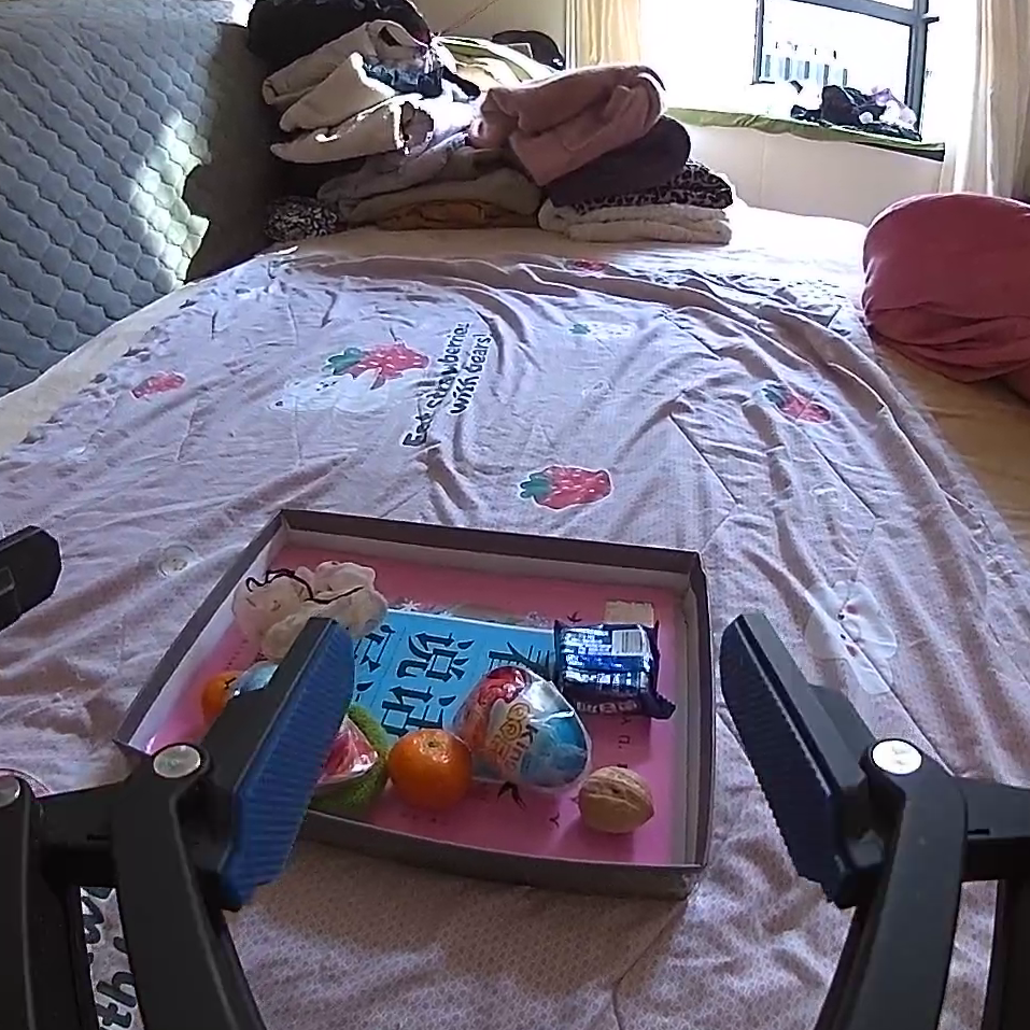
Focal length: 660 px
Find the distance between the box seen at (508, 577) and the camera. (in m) The camera is 0.440 meters from the box seen at (508, 577).
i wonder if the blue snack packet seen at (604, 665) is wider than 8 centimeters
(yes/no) no
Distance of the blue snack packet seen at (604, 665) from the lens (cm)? That's 33.9 centimeters.
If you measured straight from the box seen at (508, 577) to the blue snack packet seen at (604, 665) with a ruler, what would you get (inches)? Somewhere around 4.7 inches.
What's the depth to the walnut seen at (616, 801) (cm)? 26.6 centimeters or so.
